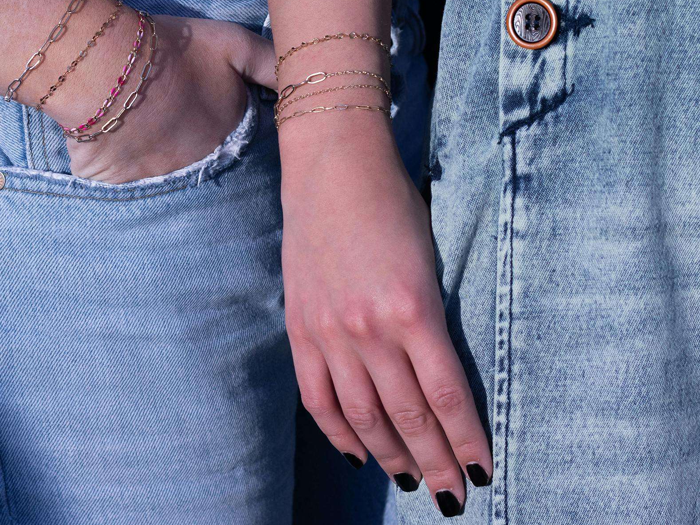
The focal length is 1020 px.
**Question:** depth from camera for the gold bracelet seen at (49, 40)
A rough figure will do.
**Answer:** The depth is 44 centimeters.

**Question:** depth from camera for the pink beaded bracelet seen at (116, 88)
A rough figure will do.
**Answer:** The depth is 44 centimeters.

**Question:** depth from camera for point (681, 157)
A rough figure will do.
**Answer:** The depth is 40 centimeters.

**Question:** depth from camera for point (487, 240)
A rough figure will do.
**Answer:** The depth is 42 centimeters.

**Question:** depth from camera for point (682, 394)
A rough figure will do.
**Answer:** The depth is 41 centimeters.

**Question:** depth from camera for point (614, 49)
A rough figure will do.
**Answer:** The depth is 40 centimeters.

